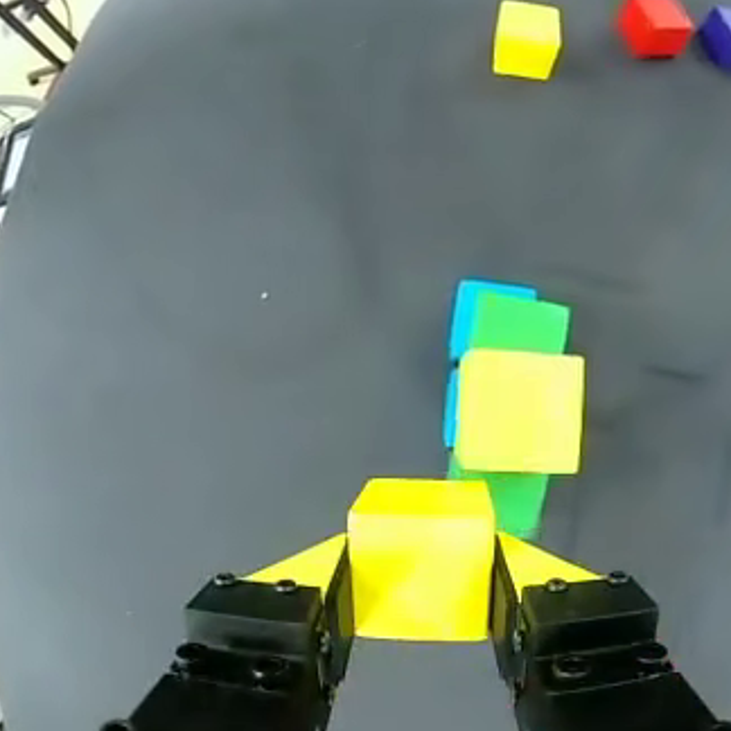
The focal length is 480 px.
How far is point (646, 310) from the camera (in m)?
0.21
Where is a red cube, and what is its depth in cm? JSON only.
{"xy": [657, 28], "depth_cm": 19.2}
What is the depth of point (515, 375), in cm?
11.7
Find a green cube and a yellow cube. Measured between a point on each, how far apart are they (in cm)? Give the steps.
Green cube: pixel (522, 326), depth ≈ 15.0 cm
Yellow cube: pixel (526, 28), depth ≈ 18.7 cm
Gap across the image ≈ 15.4 cm
Depth gap = 18.7 − 15.0 = 3.7 cm
Distance = √(gap across the image² + depth gap²) = √(15.4² + 3.7²) = 15.8 cm
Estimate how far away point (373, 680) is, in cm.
19.8
